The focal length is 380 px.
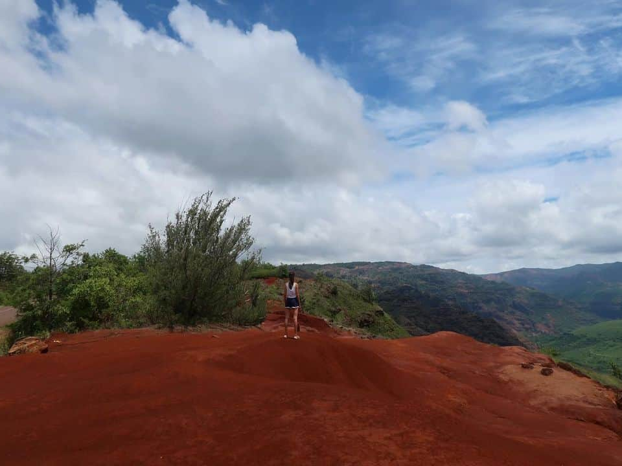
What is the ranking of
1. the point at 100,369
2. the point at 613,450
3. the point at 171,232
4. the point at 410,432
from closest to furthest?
the point at 410,432 < the point at 613,450 < the point at 100,369 < the point at 171,232

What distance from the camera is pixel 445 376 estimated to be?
40.7 feet

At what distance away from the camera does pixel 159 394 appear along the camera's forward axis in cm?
611

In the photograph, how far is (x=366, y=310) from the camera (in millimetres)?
41447

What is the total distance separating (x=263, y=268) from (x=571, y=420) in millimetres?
38195

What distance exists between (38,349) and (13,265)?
307 inches

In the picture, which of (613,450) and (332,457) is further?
(613,450)

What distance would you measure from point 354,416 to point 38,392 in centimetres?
553

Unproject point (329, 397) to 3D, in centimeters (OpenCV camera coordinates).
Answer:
(28, 253, 589)

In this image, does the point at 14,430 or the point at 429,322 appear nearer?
the point at 14,430

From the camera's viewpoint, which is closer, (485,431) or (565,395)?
(485,431)

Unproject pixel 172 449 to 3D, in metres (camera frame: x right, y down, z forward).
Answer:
(-1.52, 2.39, 4.24)

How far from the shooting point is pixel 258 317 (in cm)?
1964

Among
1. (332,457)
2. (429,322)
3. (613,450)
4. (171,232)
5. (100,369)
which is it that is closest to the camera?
(332,457)

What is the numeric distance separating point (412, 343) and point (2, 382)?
15242 mm

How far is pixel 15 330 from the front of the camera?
14.8m

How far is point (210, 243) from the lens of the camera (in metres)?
16.7

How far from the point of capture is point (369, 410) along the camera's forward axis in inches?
214

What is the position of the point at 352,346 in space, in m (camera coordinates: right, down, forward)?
(1.12, 3.10, 10.43)

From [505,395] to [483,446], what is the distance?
8318 mm

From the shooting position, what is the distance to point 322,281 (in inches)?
1787

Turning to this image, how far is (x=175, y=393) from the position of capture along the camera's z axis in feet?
20.0

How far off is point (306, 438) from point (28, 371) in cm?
717
